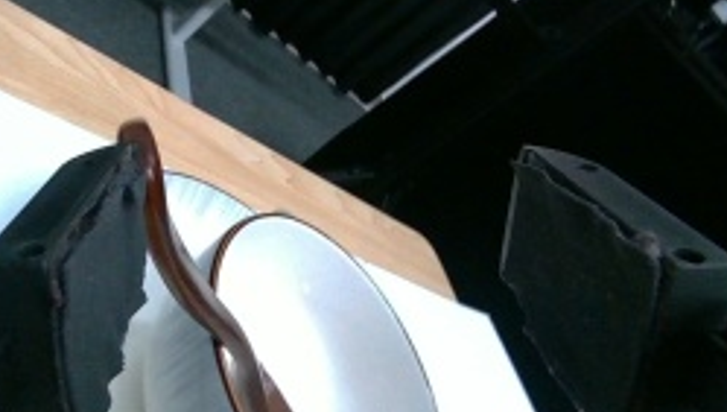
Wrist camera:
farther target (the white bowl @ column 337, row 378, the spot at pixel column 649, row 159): the spot at pixel column 649, row 159
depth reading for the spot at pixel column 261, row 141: 1.9 meters
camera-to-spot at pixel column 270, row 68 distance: 2.3 meters
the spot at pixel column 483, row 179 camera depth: 1.5 meters
